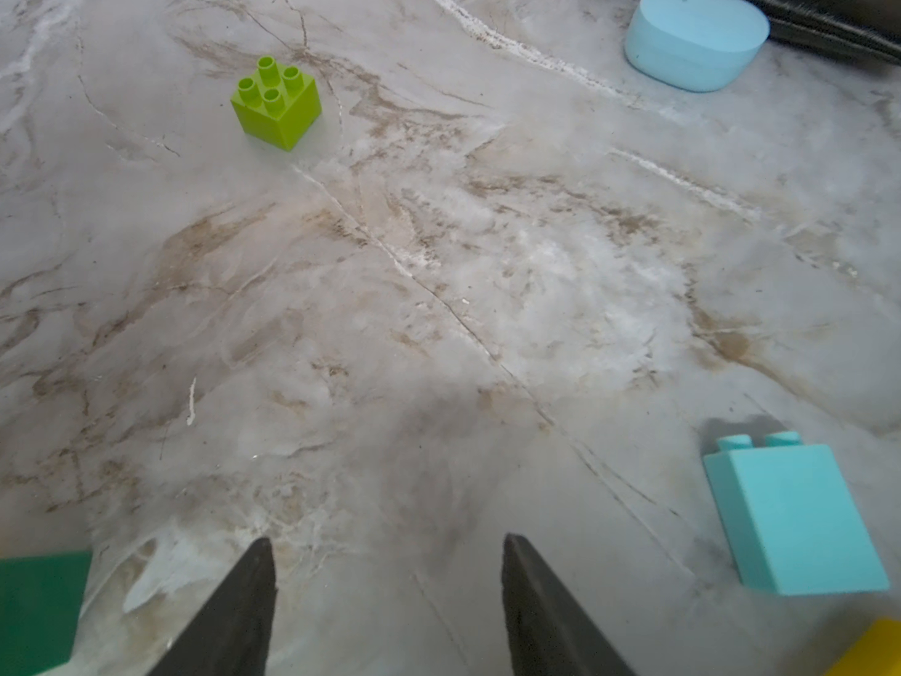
<question>Pulling the black pouch toward the side edge of the photo it's farthest from: left or right?
(A) right (B) left</question>
<answer>(B)</answer>
<question>Cropping steadily from the left border, which object starts losing pixels first: the lime brick at pixel [273, 100] or the black pouch?
(A) the black pouch (B) the lime brick</question>
<answer>(B)</answer>
<question>In which direction, rightward or leftward from the camera, would a sideways sweep of the lime brick at pixel [273, 100] bring it into contact with the light blue brick at pixel [803, 549]?
(A) leftward (B) rightward</question>
<answer>(B)</answer>
<question>Turn the image a quarter turn counterclockwise. Which of the black pouch or the light blue brick at pixel [803, 549] would then be further left?
(A) the light blue brick (B) the black pouch</question>
<answer>(B)</answer>
<question>If horizontal pixel positions are counted from the image's right edge, is the light blue brick at pixel [803, 549]'s value smaller or larger than the gripper's?
(A) smaller (B) larger</question>
<answer>(A)</answer>
<question>If the light blue brick at pixel [803, 549] and the black pouch swapped places, would the light blue brick at pixel [803, 549] end up farther from the camera than it is now?
(A) yes (B) no</question>
<answer>(A)</answer>
